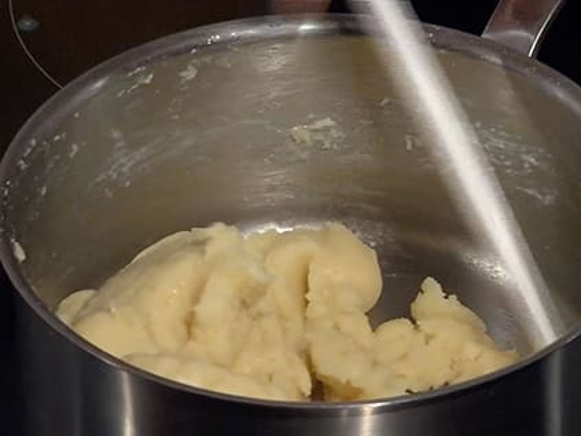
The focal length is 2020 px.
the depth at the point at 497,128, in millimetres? 623 millimetres
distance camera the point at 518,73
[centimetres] 59.4 centimetres
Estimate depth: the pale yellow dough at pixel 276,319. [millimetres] 585 millimetres
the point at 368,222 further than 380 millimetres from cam yes
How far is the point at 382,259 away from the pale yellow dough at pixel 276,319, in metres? 0.075 metres
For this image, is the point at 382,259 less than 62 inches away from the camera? yes
